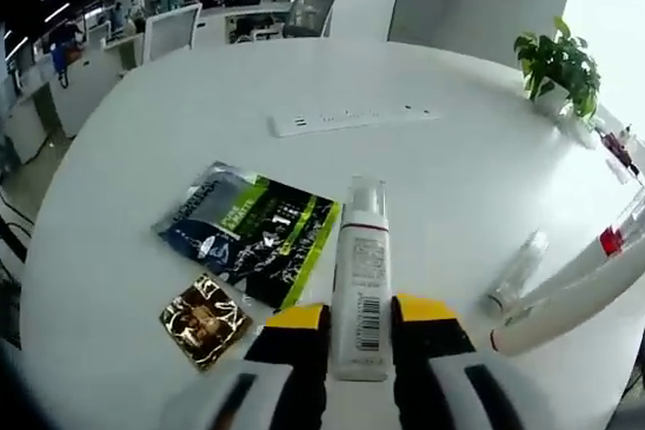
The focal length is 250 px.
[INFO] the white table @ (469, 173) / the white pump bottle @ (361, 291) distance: 10.6 inches
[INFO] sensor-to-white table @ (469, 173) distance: 12.5 inches
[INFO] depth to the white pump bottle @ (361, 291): 4.2 inches
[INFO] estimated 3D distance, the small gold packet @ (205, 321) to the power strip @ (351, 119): 12.6 inches
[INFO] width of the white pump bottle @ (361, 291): 1.0 inches
